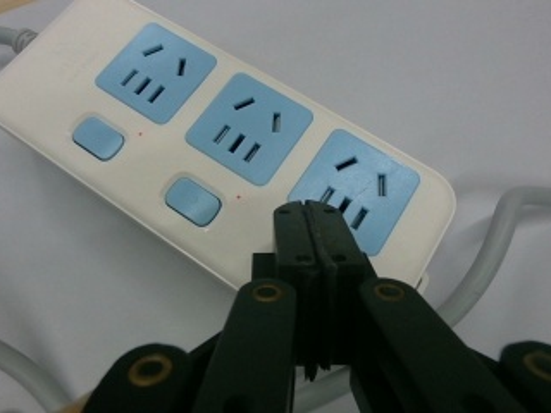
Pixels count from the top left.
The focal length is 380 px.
Question: At what distance from the camera does the power strip at (167, 162) appear?
A: 5.0 inches
B: 10.5 inches
C: 7.2 inches
Answer: A

Question: I'd like the distance from the camera to point (309, 76).
A: 6.7 inches
B: 3.8 inches
Answer: A

Question: Estimate the real-world distance between the power strip at (167, 162) and point (309, 76).
A: 1.9 inches
B: 3.2 inches
Answer: B

Question: What's the camera depth reading for point (310, 334)?
A: 4.6 inches
B: 3.1 inches
Answer: B

Question: how far is it point (233, 171) to point (374, 243)
A: 1.3 inches
B: 2.0 inches
Answer: B

Question: Along the viewing direction, how far away is point (371, 234)?
A: 4.7 inches
B: 9.1 inches
Answer: A

